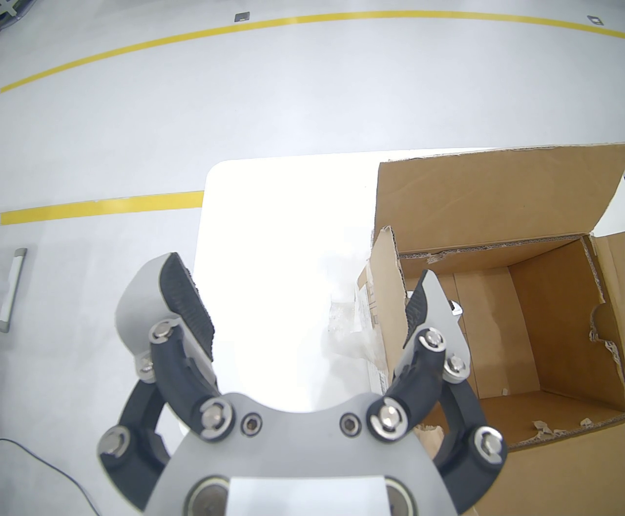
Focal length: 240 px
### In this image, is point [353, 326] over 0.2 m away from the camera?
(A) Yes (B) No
(A) Yes

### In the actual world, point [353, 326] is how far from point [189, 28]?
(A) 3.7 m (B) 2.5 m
(B) 2.5 m

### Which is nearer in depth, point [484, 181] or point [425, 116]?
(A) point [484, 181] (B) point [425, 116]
(A) point [484, 181]

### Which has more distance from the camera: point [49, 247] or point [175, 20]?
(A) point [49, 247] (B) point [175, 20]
(B) point [175, 20]

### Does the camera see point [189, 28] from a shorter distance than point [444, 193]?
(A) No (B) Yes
(A) No

